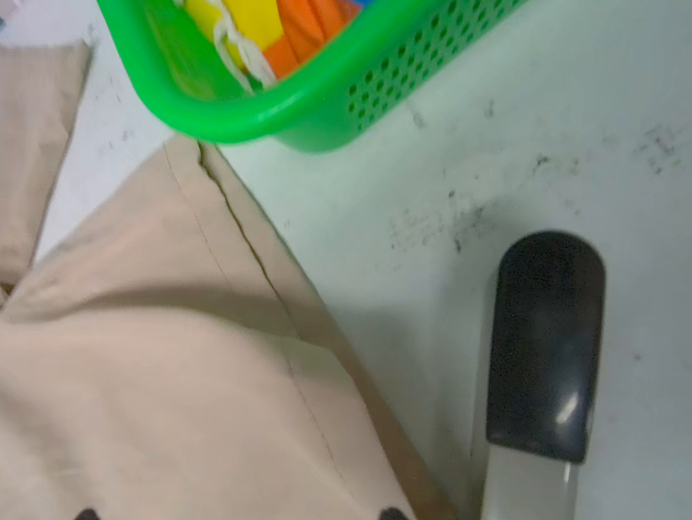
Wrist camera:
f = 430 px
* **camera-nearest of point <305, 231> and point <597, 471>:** Point <597, 471>
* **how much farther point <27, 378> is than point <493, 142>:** 0.05 meters
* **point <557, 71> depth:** 0.22 meters
